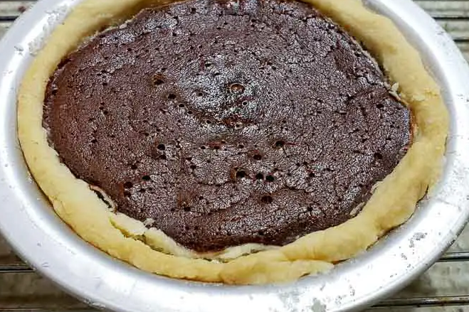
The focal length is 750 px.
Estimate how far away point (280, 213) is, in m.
0.34
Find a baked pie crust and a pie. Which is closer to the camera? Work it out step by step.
Baked pie crust: pixel (238, 257), depth ≈ 32.7 cm
Pie: pixel (231, 122), depth ≈ 36.5 cm
Compare the depths: 32.7 < 36.5
Answer: baked pie crust
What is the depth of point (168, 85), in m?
0.38
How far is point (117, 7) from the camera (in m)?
0.41
